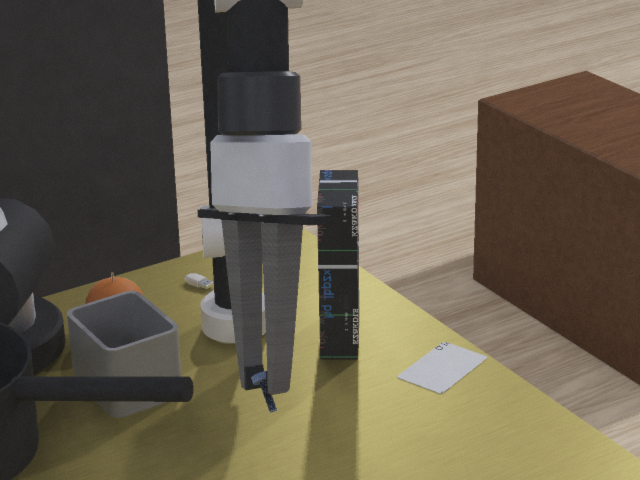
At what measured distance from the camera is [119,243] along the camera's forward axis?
215.8cm

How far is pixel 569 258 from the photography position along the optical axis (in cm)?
290.6

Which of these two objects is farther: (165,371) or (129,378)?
(165,371)

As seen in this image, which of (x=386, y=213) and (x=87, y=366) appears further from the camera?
(x=386, y=213)

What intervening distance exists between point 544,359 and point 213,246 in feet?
4.819

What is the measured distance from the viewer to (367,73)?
4.299 m

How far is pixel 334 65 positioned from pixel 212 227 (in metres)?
2.845

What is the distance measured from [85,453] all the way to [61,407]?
8.6 cm

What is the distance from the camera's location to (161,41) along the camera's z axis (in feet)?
6.803

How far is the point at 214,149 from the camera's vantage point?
1.084 meters

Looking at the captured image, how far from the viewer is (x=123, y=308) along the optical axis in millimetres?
1563

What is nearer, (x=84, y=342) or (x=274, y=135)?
(x=274, y=135)

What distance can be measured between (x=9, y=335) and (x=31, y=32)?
61.9 cm

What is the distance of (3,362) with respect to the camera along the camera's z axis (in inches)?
58.45

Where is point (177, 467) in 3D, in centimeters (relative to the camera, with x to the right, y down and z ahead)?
(-13.0, 20.8, 141.6)

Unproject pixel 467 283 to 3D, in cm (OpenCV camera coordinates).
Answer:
(30.3, 9.0, 319.3)

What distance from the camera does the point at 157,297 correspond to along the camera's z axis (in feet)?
5.598
